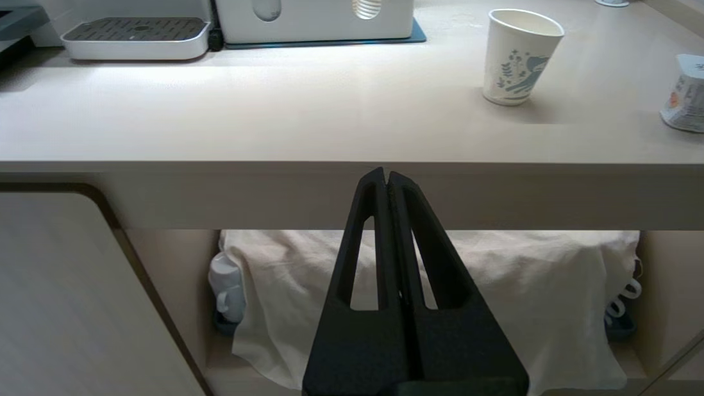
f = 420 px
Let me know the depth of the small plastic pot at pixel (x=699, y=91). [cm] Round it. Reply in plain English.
Looks like 42 centimeters.
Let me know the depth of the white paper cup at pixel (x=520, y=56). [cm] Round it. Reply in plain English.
Looks like 44 centimeters.
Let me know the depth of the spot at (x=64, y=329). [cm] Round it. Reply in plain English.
Looks like 60 centimeters.
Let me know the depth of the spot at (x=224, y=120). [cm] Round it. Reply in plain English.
Looks like 46 centimeters.
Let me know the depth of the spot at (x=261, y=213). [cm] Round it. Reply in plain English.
Looks like 45 centimeters.
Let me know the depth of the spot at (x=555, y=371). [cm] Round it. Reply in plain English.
Looks like 73 centimeters.
